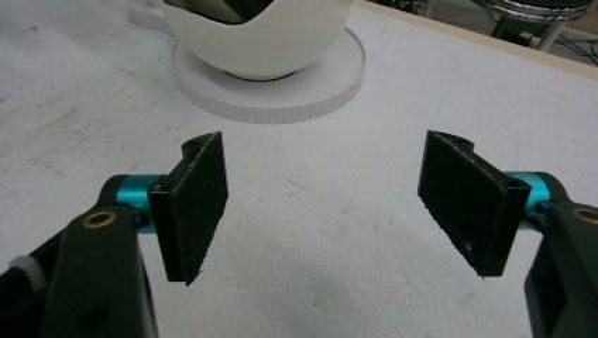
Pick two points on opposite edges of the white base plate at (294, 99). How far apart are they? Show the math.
True size: about 14.5 cm
Edges: (179, 85), (363, 73)
Apparent size = sqrt((363 - 179)^2 + (85 - 73)^2) = 184 px
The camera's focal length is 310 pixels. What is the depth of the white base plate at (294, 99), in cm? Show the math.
Distance = focal length * true size / apparent size = 310 * 14.5 / 184 = 24.4 cm
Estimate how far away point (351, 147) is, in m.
0.21
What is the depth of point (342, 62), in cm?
25.7
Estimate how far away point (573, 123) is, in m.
0.24
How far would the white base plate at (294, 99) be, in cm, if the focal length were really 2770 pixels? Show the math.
Distance = focal length * true size / apparent size = 2770 * 14.5 / 184 = 218.3 cm
